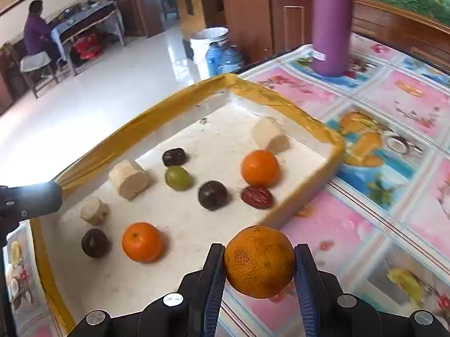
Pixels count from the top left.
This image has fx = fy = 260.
The span of the orange @ (259, 255) from edge to edge is 1.2 inches.
The z-distance from the camera to the brown fruit @ (257, 196) is 9.0 inches.
